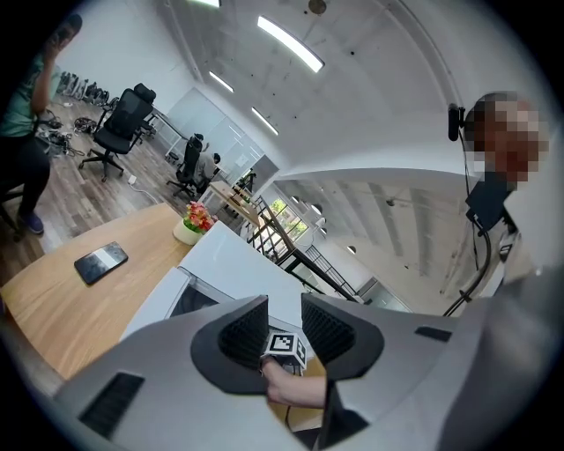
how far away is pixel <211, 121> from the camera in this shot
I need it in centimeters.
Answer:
around 349.8 cm
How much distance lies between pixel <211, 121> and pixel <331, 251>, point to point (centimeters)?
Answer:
around 712.5 cm
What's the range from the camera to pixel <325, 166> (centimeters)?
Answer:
around 229.3 cm
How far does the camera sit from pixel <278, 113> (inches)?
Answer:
around 137.8 in
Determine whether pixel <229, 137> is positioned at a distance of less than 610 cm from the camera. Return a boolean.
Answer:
true
